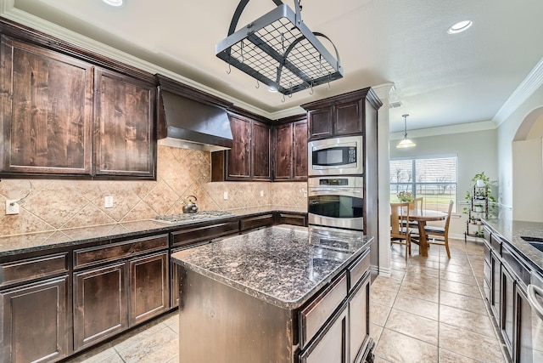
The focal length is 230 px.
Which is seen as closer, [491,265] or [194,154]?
[491,265]

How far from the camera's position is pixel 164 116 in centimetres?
258

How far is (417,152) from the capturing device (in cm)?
621

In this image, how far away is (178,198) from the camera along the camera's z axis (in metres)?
3.16

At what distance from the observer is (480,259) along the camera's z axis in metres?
4.14

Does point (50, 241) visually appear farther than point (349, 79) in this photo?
No

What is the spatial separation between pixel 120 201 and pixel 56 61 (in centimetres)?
139

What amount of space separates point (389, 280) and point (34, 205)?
4.18 m

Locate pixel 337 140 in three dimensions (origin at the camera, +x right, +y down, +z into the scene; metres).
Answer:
(0.93, -0.58, 3.27)

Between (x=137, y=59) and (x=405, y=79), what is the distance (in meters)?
3.41

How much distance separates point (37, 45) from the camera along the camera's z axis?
6.15 ft

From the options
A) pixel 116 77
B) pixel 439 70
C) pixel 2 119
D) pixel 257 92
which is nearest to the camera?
pixel 2 119

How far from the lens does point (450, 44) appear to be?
7.84 ft

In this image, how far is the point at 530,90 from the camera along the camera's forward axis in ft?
10.6

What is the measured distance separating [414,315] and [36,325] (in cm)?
331

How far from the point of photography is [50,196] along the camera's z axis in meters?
2.12

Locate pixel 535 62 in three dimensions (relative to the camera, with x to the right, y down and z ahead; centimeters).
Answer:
(313, -141, 273)

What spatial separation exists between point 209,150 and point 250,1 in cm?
201

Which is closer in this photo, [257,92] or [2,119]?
[2,119]

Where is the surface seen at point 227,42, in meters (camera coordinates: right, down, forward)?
(-0.21, -0.65, 1.09)

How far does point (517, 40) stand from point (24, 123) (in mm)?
4555

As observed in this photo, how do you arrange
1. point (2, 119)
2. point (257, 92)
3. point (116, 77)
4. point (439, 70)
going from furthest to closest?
point (257, 92) > point (439, 70) > point (116, 77) > point (2, 119)

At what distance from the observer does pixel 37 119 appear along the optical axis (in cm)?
189
